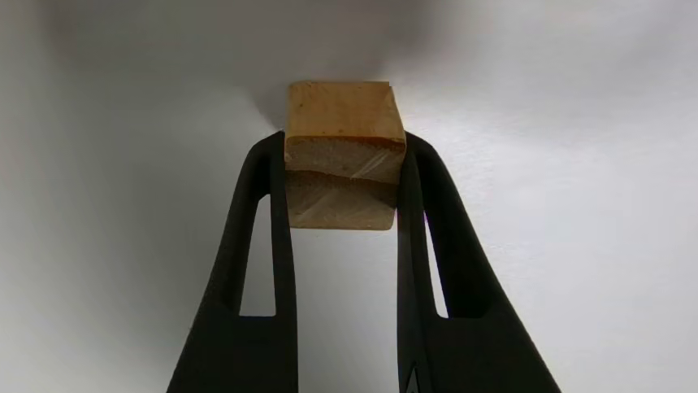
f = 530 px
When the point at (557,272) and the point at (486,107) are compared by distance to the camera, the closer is the point at (486,107).
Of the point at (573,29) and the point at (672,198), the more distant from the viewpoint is the point at (672,198).
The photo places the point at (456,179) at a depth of 171 mm.
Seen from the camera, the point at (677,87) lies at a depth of 162 mm.
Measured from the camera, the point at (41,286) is 174 mm away.
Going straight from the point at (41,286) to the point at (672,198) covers 215 mm.
